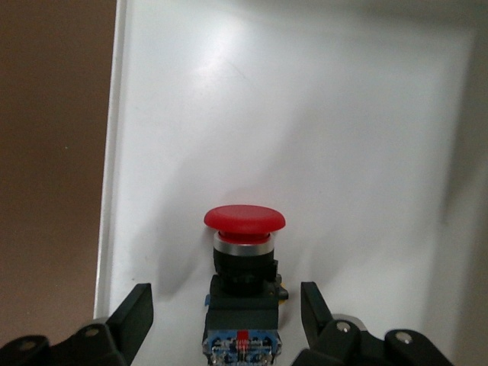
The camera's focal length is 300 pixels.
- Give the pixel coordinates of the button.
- (x=242, y=286)
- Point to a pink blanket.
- I don't see the pink blanket anywhere in the frame.
